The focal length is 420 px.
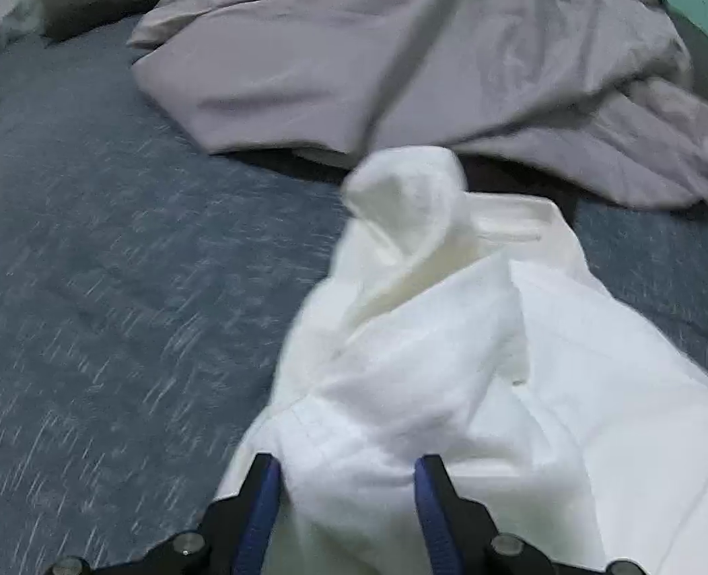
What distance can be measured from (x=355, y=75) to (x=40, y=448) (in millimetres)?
252

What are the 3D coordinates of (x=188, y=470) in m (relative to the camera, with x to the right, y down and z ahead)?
(-0.055, 0.059, 0.119)

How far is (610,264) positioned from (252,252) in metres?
0.208

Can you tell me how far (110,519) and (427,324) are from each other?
0.123 metres

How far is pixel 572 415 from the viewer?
0.464ft

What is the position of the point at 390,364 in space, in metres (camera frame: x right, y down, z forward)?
(0.010, 0.020, 0.109)

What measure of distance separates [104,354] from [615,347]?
0.730 feet

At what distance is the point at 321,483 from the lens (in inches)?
3.84

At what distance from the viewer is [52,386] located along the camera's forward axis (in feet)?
0.437

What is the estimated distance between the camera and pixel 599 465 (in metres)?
0.130

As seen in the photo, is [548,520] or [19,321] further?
[19,321]

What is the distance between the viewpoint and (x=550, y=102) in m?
0.235

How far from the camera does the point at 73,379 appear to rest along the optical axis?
0.446 feet

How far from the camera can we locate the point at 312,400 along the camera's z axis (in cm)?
11.1

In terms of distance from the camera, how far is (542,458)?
0.336ft

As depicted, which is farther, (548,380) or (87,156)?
(87,156)

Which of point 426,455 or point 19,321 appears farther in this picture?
point 19,321

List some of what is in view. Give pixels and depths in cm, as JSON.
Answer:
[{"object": "white shirt", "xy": [489, 409], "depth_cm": 10.8}]
